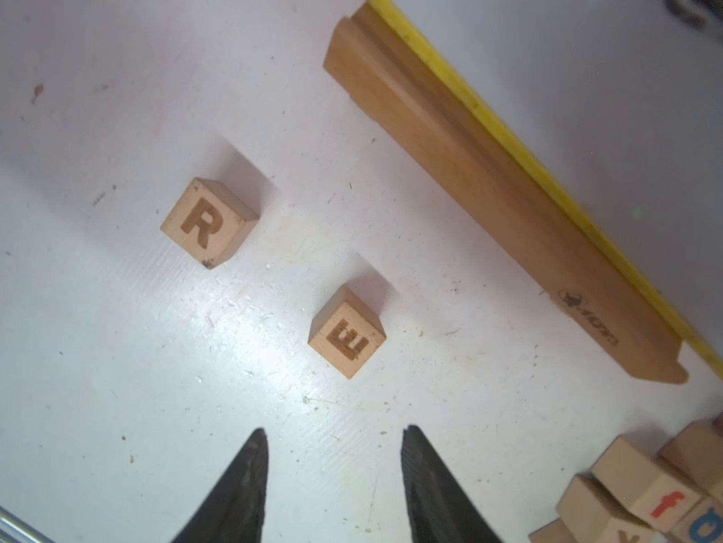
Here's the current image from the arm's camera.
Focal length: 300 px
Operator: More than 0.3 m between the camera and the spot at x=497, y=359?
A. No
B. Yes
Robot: A
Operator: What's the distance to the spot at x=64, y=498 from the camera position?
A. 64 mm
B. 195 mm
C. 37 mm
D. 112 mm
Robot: B
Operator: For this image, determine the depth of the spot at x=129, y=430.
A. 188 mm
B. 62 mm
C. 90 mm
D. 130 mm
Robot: A
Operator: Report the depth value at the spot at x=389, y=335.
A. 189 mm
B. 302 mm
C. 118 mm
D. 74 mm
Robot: A
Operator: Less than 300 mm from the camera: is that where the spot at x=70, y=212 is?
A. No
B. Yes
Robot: B
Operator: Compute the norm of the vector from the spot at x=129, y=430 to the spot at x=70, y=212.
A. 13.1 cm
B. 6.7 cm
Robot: A
